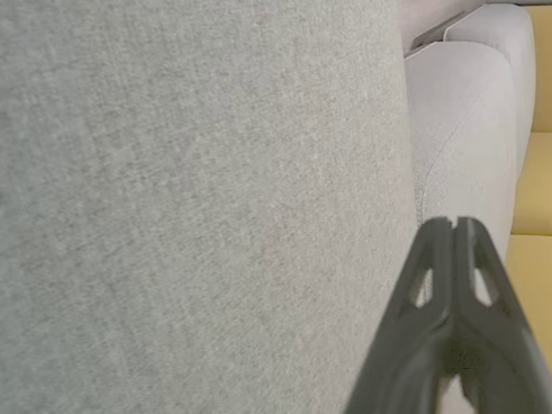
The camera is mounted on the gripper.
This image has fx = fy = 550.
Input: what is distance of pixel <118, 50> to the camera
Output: It's roughly 15.7 cm from the lens.
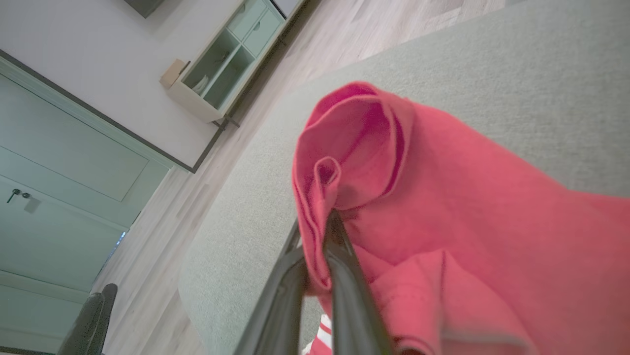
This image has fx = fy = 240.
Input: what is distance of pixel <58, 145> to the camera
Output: It's roughly 186.2 cm from the lens.
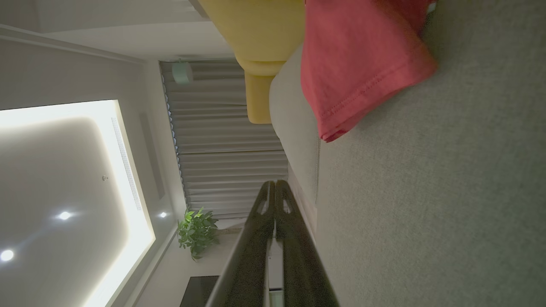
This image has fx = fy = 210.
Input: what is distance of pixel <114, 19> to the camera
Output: It's roughly 150.0 cm from the lens.
